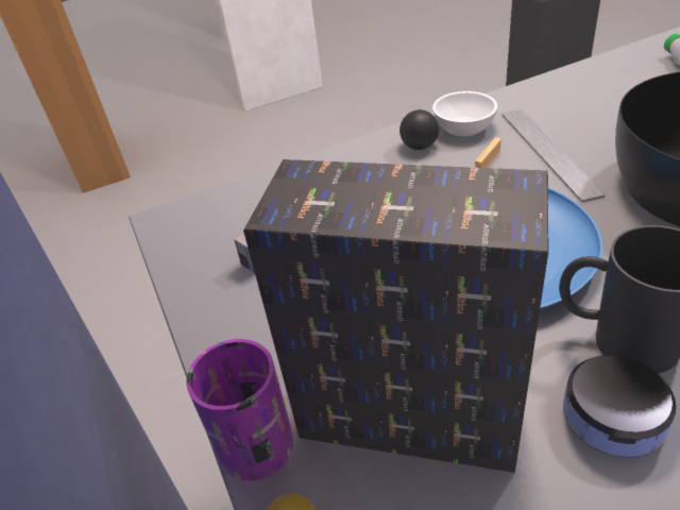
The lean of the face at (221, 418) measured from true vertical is 0°.
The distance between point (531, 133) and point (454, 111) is 124 millimetres.
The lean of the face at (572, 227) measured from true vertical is 71°.
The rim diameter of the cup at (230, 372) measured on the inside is 63 millimetres.
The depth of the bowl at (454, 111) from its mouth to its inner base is 32 millimetres.
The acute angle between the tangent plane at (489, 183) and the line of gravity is 90°.
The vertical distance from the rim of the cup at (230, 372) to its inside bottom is 100 millimetres.
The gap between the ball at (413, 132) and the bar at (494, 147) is 73 millimetres.
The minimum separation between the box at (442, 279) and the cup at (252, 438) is 4 millimetres.
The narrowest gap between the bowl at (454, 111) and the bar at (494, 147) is 31 millimetres.
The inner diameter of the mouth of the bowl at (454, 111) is 85 millimetres.
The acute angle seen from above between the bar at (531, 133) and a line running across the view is 77°.
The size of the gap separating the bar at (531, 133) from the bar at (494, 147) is 43 millimetres.
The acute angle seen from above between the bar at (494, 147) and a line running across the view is 56°.
